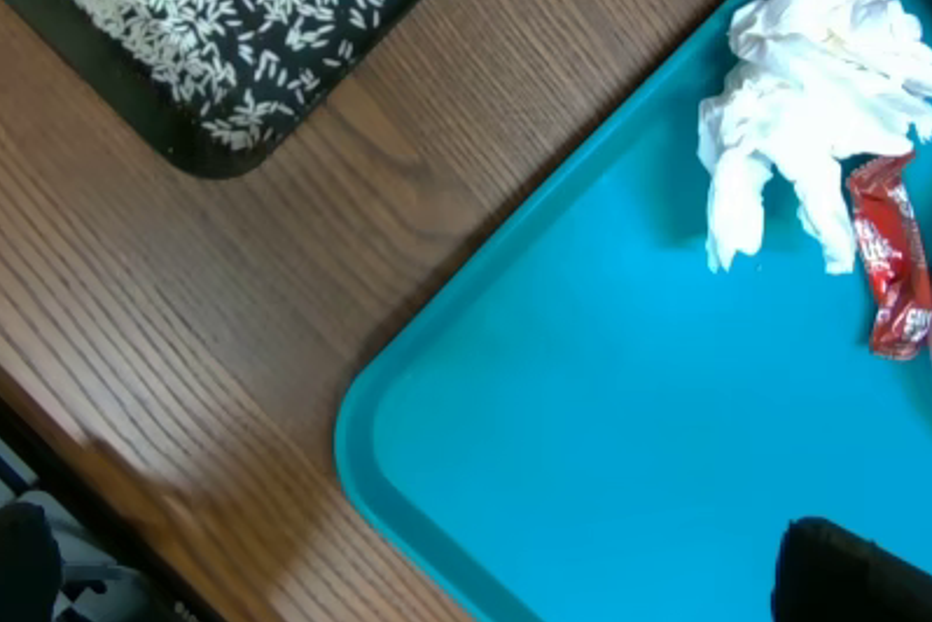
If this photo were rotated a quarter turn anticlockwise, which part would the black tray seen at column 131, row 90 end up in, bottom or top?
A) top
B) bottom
B) bottom
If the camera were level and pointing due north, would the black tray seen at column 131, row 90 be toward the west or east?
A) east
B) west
B) west
